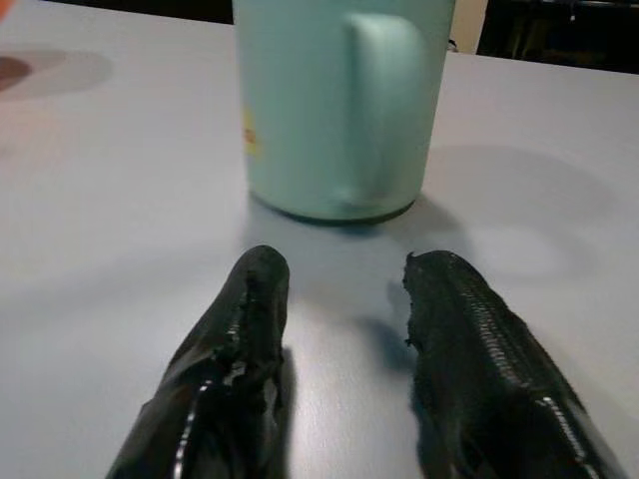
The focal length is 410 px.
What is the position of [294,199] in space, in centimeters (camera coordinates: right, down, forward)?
(-0.9, -1.5, 15.8)

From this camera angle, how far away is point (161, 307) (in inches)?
4.77

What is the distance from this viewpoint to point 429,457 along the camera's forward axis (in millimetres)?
86

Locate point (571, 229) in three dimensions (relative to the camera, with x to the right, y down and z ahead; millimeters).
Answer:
(102, -3, 164)

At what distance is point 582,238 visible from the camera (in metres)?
0.159

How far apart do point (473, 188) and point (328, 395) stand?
13.0 centimetres

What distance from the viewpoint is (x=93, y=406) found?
95 mm

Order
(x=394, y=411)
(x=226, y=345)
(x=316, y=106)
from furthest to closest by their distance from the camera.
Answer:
(x=316, y=106) → (x=394, y=411) → (x=226, y=345)

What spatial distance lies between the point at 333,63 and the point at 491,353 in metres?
0.094

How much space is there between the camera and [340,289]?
131 mm

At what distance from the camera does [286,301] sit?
0.101 metres

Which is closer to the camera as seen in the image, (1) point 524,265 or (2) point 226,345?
(2) point 226,345

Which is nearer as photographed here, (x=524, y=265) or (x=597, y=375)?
(x=597, y=375)

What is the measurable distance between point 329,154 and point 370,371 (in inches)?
2.87

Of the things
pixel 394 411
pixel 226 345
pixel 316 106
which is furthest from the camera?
pixel 316 106

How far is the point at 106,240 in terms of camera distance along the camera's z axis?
0.147m

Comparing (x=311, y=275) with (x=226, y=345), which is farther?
(x=311, y=275)

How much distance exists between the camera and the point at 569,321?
0.123 m

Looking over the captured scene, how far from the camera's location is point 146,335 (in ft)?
0.370

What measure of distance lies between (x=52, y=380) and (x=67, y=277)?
0.133 ft

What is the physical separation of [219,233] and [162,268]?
2.7cm

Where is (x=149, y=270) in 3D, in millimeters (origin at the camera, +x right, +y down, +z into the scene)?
(-56, 11, 135)

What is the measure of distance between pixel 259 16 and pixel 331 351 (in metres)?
0.104
